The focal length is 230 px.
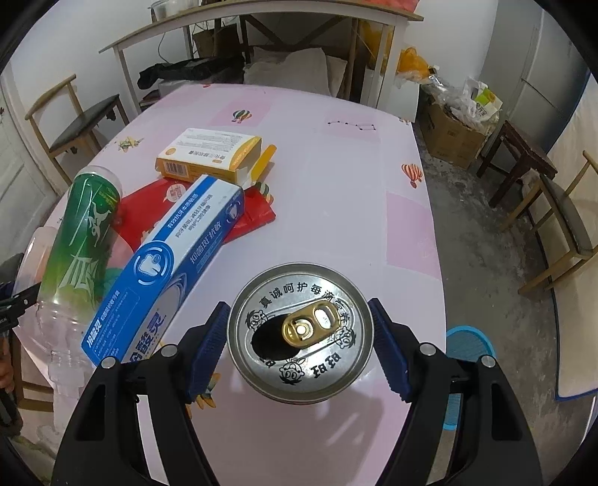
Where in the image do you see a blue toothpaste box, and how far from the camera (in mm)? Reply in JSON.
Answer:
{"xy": [168, 269], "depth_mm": 155}

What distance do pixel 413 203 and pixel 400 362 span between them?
0.23 metres

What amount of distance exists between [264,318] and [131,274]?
132mm

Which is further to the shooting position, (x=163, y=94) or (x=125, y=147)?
(x=163, y=94)

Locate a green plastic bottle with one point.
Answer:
[80,239]

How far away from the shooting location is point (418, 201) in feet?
0.83

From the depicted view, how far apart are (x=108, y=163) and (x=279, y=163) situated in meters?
0.32

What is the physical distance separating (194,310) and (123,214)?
0.17m

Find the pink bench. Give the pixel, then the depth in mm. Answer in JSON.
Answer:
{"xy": [336, 180], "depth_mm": 263}

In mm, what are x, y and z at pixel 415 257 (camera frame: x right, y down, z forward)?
(121, 10, 211)

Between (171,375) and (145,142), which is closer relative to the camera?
(171,375)

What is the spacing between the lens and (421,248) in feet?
0.71

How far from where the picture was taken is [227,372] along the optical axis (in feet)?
0.50

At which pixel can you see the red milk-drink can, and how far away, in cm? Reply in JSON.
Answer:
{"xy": [301, 335], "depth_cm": 8.7}

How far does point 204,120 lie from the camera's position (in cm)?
35.0

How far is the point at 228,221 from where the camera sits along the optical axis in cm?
20.3

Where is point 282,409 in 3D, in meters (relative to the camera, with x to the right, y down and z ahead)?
(-0.010, 0.119, 0.139)

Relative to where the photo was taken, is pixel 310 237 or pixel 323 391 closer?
pixel 323 391

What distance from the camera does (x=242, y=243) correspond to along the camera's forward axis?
0.21 meters

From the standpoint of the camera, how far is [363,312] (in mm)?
94

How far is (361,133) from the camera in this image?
326mm
